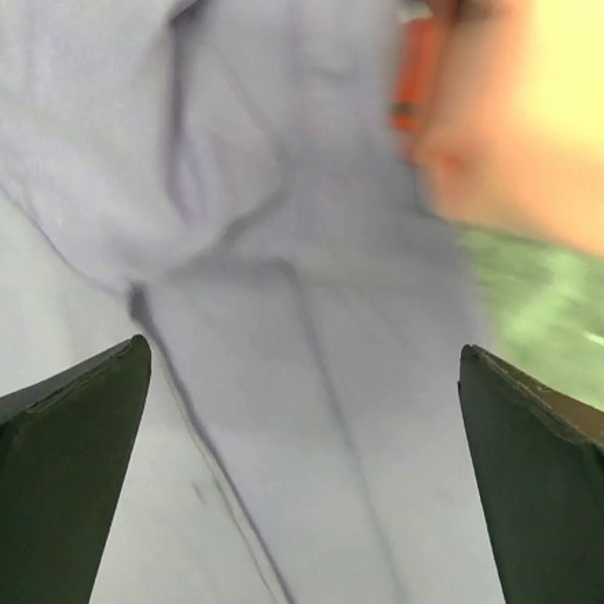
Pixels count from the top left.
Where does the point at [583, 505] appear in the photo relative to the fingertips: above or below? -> below
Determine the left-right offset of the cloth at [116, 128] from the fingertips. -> 8.2 centimetres left
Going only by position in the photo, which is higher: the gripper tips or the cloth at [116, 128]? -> the cloth at [116, 128]
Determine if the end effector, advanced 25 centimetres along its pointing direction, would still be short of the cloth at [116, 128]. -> nope
